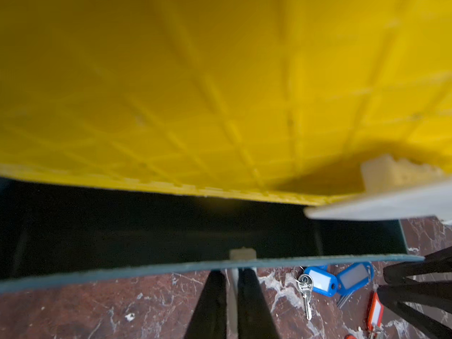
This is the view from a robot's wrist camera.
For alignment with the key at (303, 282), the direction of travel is right.
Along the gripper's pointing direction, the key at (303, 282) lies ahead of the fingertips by 10.8 cm.
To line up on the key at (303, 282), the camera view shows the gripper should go down.
